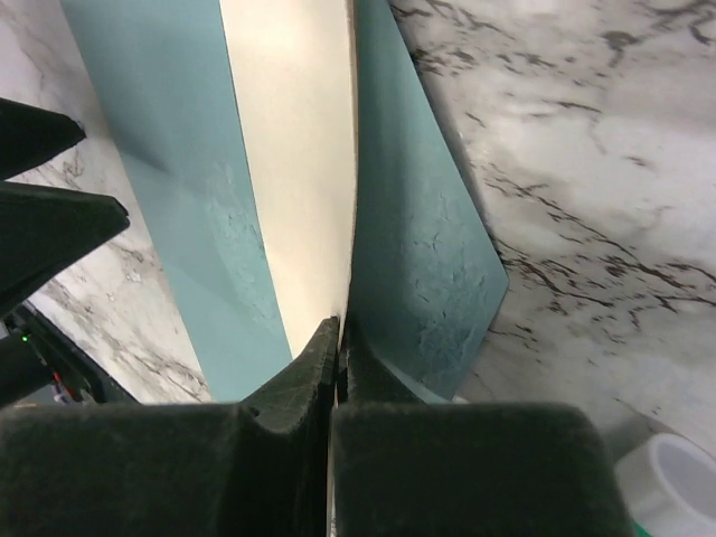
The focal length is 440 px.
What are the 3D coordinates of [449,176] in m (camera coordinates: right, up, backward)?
(0.021, 0.023, -0.106)

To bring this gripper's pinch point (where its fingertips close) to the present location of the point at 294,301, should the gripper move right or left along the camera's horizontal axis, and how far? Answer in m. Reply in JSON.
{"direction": "left", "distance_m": 0.019}

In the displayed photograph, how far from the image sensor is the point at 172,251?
0.206 m

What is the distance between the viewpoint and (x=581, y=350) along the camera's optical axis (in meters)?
0.107

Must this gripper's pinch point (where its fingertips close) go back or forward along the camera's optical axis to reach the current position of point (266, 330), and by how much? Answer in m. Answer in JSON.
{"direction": "forward", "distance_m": 0.040}

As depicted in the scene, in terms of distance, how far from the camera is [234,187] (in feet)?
0.515

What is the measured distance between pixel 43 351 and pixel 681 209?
52.2 cm

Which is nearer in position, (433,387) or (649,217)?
(649,217)

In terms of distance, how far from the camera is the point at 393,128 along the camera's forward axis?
0.358 ft

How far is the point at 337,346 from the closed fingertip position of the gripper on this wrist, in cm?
2.9

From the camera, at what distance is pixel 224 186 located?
160mm

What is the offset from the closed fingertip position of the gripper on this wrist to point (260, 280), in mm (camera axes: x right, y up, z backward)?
(-34, 16, -25)

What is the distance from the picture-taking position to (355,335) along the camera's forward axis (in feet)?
0.412

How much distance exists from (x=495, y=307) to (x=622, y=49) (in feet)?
0.207

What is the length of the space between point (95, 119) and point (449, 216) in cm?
17.2

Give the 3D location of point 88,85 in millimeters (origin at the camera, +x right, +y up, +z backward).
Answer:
(-116, 79, -185)

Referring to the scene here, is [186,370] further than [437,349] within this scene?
Yes

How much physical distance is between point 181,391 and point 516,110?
0.268m

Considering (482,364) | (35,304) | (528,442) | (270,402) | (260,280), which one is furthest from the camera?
(35,304)

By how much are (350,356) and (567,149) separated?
0.219ft

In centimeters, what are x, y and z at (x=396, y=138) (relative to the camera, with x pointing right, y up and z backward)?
(0.9, 3.3, -11.0)

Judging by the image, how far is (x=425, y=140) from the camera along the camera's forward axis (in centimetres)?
10.6

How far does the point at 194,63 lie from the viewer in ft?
0.462

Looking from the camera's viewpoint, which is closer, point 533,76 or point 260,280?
point 533,76

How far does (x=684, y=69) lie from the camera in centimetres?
7.3

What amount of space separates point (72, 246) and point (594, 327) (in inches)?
6.17

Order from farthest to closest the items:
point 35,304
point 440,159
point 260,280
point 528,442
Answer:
point 35,304 → point 260,280 → point 440,159 → point 528,442
